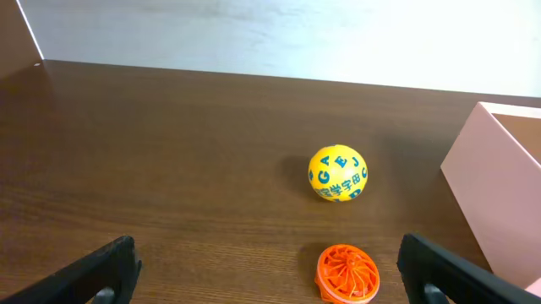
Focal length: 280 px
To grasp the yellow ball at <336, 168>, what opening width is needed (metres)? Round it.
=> About 0.06 m
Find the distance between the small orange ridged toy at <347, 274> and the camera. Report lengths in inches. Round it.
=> About 9 in
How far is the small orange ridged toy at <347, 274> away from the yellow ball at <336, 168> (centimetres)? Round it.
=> About 10 cm
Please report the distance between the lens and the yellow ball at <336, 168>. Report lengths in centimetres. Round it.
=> About 29 cm
